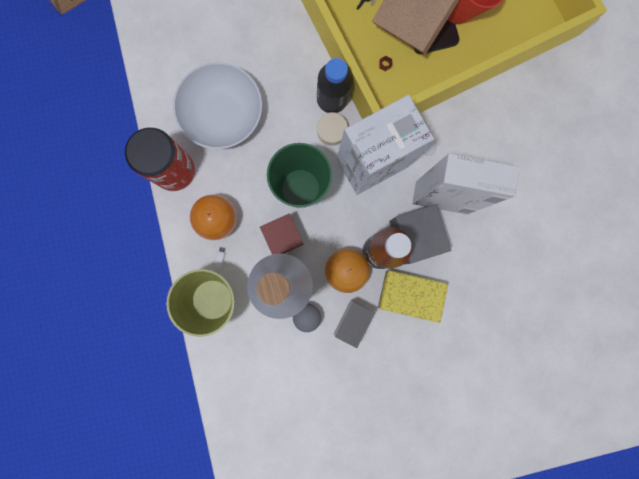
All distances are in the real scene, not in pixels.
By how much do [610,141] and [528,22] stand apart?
23.2 centimetres

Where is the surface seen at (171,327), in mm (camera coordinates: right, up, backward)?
(-486, -289, -1608)

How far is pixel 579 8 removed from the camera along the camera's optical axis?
0.75 metres

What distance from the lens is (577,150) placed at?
2.565 feet

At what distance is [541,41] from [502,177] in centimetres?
26.9

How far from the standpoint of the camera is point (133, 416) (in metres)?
1.58

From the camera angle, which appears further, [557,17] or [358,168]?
[557,17]

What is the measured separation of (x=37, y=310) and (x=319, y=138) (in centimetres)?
130.4

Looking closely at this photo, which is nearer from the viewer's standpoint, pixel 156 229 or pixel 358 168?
pixel 358 168

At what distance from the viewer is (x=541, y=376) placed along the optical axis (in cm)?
75.5

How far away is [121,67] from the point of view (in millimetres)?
1667

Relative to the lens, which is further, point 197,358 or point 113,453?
point 113,453

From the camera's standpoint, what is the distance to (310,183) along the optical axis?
76.4 centimetres

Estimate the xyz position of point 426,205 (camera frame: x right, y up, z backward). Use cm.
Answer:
(16.6, 5.2, -75.6)

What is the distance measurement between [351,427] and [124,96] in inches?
54.73

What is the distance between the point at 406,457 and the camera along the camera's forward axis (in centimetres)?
74.1

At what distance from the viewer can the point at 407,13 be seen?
711 millimetres
